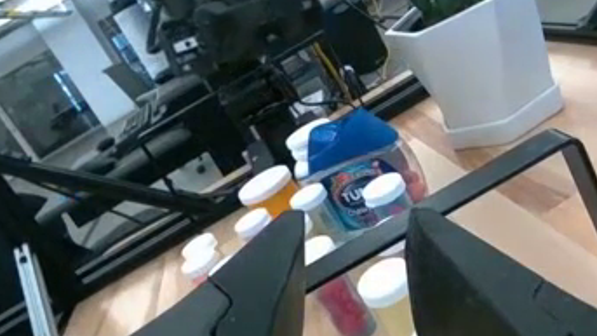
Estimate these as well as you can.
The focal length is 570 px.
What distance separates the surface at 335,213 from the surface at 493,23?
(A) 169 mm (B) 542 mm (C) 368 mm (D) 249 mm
(D) 249 mm
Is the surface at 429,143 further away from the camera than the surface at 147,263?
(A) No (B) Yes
(A) No
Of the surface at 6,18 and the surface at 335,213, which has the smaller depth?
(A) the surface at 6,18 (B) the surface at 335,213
(B) the surface at 335,213
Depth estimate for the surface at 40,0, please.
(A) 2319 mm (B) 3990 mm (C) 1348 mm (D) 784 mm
(B) 3990 mm
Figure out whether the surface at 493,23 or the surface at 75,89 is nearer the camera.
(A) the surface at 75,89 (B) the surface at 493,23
(B) the surface at 493,23
